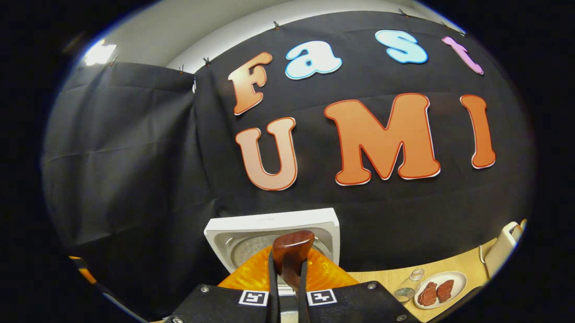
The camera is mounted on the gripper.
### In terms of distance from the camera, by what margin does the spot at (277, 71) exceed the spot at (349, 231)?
With the spot at (349, 231) set to zero depth, the spot at (277, 71) sits at 9.6cm.

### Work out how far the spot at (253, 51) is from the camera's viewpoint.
The spot at (253, 51) has a depth from the camera of 69.6cm.

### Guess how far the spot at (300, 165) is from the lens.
In camera coordinates, the spot at (300, 165) has a depth of 62.2cm.

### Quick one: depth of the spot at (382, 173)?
The distance between the lens and the spot at (382, 173) is 48.1cm.

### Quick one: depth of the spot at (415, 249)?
Relative to the camera, the spot at (415, 249) sits at a depth of 41.1cm.

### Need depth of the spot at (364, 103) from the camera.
The spot at (364, 103) sits 49.2cm from the camera.

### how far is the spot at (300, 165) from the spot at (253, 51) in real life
Going straight from the spot at (253, 51) to the spot at (300, 165) covers 72.0cm.

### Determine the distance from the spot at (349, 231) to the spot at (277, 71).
The segment joining the spot at (349, 231) and the spot at (277, 71) has a length of 79.5cm.

